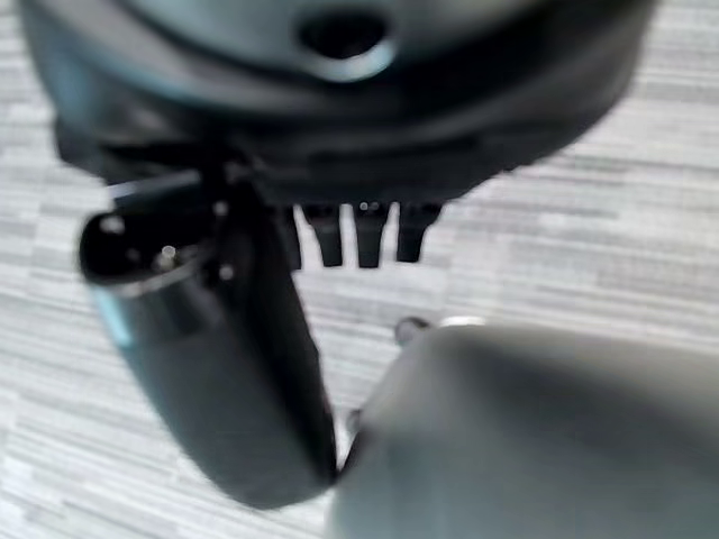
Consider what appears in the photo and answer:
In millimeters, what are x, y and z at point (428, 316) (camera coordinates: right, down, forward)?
(115, 59, 559)

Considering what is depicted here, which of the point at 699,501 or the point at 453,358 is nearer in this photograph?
the point at 699,501

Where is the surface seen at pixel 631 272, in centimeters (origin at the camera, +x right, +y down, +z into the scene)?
(40.7, -1.2, 50.6)

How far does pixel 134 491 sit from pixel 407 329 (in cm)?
64.4

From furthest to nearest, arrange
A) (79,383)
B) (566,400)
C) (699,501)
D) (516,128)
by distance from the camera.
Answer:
(79,383) → (566,400) → (699,501) → (516,128)

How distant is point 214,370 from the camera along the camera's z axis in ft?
0.23

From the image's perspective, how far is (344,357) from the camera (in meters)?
0.59

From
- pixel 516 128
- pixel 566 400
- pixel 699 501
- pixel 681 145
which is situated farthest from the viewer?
pixel 681 145

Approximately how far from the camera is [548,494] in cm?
10.5

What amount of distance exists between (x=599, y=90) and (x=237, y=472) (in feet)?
0.38

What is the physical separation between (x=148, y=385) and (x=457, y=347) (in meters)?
0.12

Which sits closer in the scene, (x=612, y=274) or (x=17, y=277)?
(x=612, y=274)

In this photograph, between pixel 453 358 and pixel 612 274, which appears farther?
pixel 612 274

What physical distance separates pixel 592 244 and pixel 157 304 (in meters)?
0.60

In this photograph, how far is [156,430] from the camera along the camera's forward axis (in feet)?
2.20

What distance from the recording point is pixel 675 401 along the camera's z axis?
0.15 meters

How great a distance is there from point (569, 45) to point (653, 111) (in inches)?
25.97

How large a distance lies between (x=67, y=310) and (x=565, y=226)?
0.97 m

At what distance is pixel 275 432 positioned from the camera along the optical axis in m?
0.09

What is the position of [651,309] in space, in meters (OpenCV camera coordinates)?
(0.431, 0.043, 0.500)

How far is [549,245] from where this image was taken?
0.52 meters

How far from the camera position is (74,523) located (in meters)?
0.70

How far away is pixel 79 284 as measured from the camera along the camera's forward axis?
0.72m
